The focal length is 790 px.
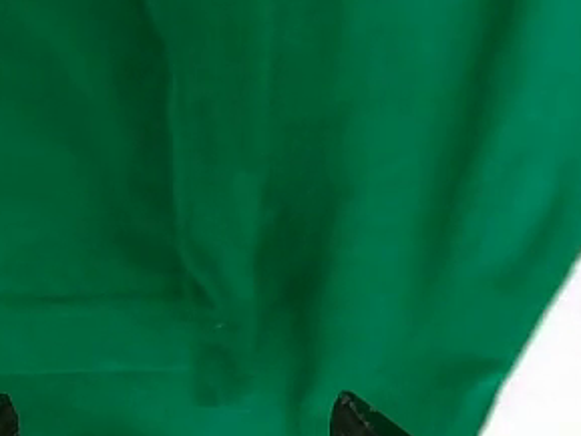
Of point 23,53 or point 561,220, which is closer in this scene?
point 23,53

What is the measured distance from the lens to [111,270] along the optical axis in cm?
19.4

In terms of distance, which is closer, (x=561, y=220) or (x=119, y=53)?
(x=119, y=53)

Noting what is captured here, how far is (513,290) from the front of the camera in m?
0.20

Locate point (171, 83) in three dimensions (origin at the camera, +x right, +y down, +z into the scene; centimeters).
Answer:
(-2.8, -3.1, 18.6)

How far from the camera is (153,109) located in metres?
0.19

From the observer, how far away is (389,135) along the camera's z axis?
19.6cm

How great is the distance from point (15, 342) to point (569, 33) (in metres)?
0.15

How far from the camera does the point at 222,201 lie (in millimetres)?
194

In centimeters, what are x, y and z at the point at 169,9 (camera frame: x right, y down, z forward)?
(-2.8, -4.7, 18.1)

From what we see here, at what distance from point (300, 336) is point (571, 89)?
0.09 meters

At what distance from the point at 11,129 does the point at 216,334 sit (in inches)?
2.80

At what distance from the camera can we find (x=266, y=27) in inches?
7.33

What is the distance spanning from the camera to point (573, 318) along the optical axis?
0.708ft

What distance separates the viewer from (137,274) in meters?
0.20

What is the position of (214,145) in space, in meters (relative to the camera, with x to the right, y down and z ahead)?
(-0.019, -0.017, 0.190)

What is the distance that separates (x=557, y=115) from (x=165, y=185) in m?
0.09

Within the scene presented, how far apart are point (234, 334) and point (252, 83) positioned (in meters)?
0.06

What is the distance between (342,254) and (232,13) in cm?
6.3

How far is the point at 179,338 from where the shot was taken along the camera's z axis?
0.20m
